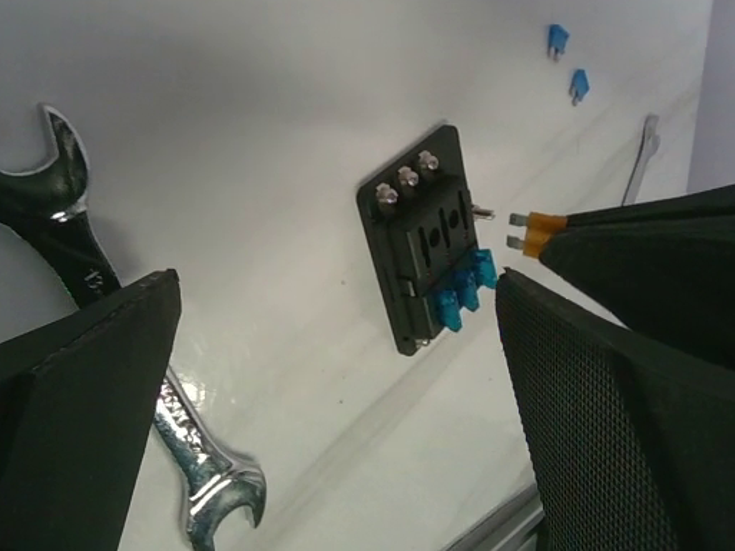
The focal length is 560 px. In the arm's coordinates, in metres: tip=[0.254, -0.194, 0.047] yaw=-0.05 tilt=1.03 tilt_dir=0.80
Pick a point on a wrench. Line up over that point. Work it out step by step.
Wrench: pixel (42, 203)
Going straight down, the gripper lands at: (221, 252)
Offset right in the image ≈ -0.052 m
Offset up in the image ≈ 0.021 m
Image right, in the arm's axes = (cos(yaw), sin(yaw)) = (cos(-0.05), sin(-0.05)) = (0.999, -0.050)
Image up, in the arm's axes = (-sin(yaw), cos(yaw)) = (0.050, 0.999)
Move = offset right × image right + offset up × image up = -0.052 × (0.999, -0.050) + 0.021 × (0.050, 0.999) = (-0.051, 0.024) m
New position = tip + move = (0.254, -0.194) + (-0.051, 0.024) = (0.203, -0.170) m
Length of the move = √((-0.051)² + 0.024²) = 0.056 m
Already lined up (within 0.02 m)? 0.056 ≥ 0.02, so no
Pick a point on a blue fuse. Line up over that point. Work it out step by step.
Blue fuse: pixel (484, 268)
Going straight down, the gripper lands at: (221, 252)
Offset right in the image ≈ 0.120 m
Offset up in the image ≈ -0.026 m
Image right, in the arm's axes = (cos(yaw), sin(yaw)) = (cos(-0.05), sin(-0.05)) = (0.999, -0.050)
Image up, in the arm's axes = (-sin(yaw), cos(yaw)) = (0.050, 0.999)
Move = offset right × image right + offset up × image up = 0.120 × (0.999, -0.050) + (-0.026) × (0.050, 0.999) = (0.119, -0.032) m
New position = tip + move = (0.254, -0.194) + (0.119, -0.032) = (0.373, -0.226) m
Length of the move = √(0.119² + (-0.032)²) = 0.123 m
Already lined up (within 0.02 m)? 0.123 ≥ 0.02, so no
